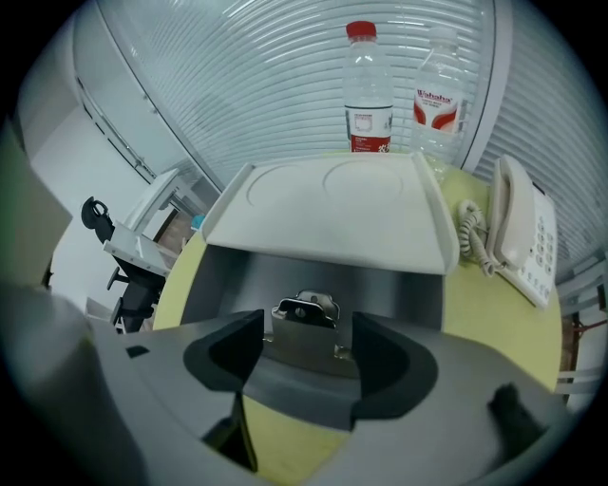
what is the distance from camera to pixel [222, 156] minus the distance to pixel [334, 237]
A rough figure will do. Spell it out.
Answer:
forty-seven centimetres
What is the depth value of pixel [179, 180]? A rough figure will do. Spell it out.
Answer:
sixty-eight centimetres
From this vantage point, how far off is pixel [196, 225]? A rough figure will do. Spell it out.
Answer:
sixty-six centimetres
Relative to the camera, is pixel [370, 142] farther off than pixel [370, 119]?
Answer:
yes
